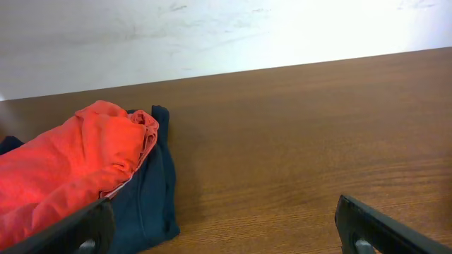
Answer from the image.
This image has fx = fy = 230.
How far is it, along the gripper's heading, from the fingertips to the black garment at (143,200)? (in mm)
~103 millimeters

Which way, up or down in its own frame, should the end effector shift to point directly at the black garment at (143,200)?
down

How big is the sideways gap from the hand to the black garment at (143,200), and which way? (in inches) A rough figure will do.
3 inches left

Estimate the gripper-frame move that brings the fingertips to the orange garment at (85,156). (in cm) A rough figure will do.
17 centimeters left; 8 centimeters down; 16 centimeters forward

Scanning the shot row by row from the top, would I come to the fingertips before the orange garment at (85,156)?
nope

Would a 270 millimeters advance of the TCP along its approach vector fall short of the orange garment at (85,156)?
nope

